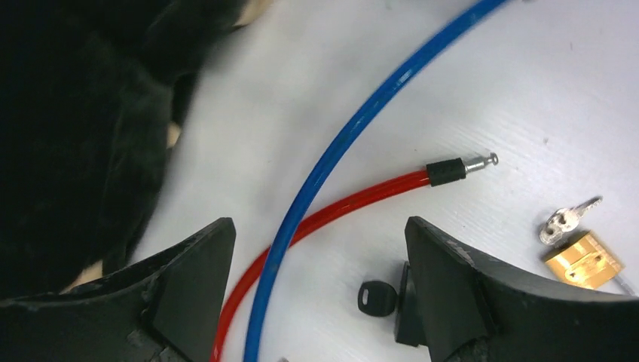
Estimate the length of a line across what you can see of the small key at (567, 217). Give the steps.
Real span ≈ 4.7 cm
Edge pixels: (541, 239), (593, 197)
Apparent span = √((593 − 541)² + (239 − 197)²) = 67 px
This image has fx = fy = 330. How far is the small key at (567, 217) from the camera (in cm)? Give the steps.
Distance from the camera = focal length × real span / apparent span = 330 × 4.7 / 67 = 23.1 cm
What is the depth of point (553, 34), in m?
0.235
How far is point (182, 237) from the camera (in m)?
0.295
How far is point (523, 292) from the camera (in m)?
0.065
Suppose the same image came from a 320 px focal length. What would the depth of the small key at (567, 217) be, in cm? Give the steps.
Distance from the camera = focal length × real span / apparent span = 320 × 4.7 / 67 = 22.4 cm
